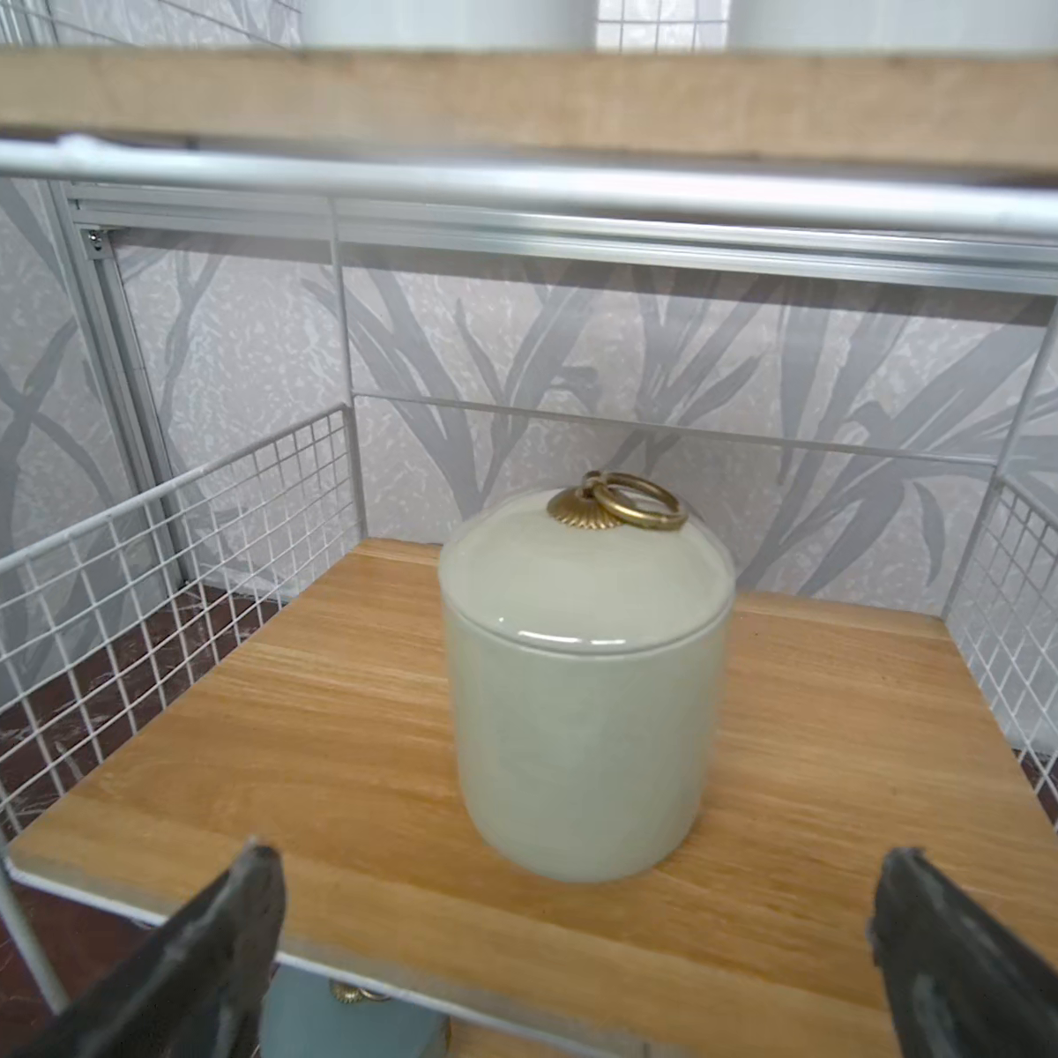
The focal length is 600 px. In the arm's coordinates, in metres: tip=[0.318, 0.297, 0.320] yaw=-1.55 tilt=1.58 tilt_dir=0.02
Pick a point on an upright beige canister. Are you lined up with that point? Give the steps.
Upright beige canister: pixel (589, 695)
Where the gripper would land if lowered straight down: below the picture
Offset right in the picture ≈ 0.002 m
Offset up in the picture ≈ 0.039 m
Picture right, in the arm's axes = (cos(yaw), sin(yaw)) = (cos(-1.55), sin(-1.55)) = (0.021, -1.000)
Picture up, in the arm's axes = (-sin(yaw), cos(yaw)) = (1.000, 0.021)
Move = offset right × picture right + offset up × picture up = 0.002 × (0.021, -1.000) + 0.039 × (1.000, 0.021) = (0.039, -0.001) m
Target = tip + move = (0.318, 0.297) + (0.039, -0.001) = (0.357, 0.296) m
Distance to move = √(0.039² + (-0.001)²) = 0.039 m
Lined up (within 0.02 m)? 0.039 ≥ 0.02, so no
